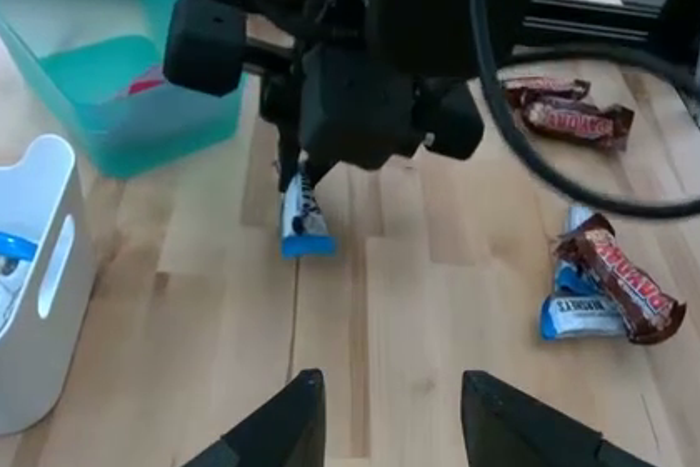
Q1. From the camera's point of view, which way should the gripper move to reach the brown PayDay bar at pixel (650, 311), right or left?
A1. right

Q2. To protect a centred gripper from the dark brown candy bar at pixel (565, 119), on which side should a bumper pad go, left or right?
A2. right

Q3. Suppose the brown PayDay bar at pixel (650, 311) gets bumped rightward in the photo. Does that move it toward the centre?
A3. no

